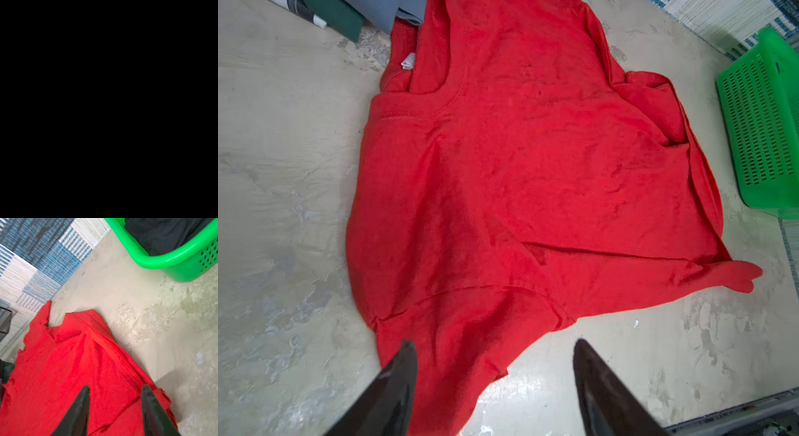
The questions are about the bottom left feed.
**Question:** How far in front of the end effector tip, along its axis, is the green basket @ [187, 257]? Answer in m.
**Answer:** around 0.100 metres

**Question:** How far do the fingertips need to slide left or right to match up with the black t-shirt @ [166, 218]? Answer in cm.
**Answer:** 9.2 centimetres right

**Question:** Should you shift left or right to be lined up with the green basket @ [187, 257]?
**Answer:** right

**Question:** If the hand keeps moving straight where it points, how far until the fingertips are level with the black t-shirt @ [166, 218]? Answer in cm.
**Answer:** around 22.4 centimetres

